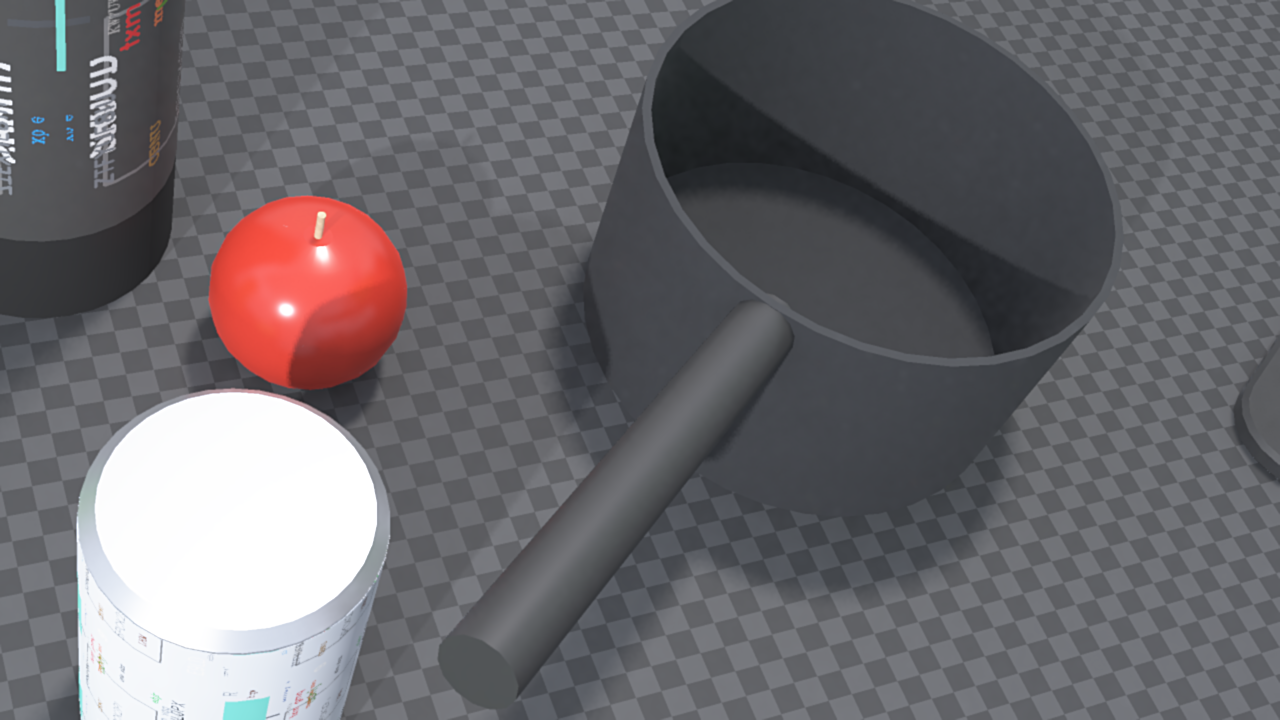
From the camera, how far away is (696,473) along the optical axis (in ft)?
1.902

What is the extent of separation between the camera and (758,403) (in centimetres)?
53.9

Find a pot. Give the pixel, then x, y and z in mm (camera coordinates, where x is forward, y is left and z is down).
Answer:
(842, 220), at (665, -81, -56)

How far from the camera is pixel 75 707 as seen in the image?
0.476 m

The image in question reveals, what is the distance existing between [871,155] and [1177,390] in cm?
15.3

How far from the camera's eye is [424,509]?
1.783 feet

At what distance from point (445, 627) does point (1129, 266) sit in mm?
343

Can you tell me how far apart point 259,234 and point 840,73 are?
0.237 m

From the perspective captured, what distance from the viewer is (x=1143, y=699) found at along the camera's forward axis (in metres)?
0.572

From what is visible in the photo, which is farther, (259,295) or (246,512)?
(259,295)

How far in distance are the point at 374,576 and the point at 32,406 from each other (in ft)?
0.597

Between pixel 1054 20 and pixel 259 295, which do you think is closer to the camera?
pixel 259 295

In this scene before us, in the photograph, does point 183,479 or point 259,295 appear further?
point 259,295

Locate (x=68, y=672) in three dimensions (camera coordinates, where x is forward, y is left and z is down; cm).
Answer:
(48.1, 16.5, 9.0)

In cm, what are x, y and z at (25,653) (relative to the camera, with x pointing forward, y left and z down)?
(48.1, 17.7, 8.5)

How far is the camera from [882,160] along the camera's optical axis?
2.175ft

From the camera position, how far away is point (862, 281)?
64.8 centimetres

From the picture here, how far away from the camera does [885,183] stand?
67.0cm
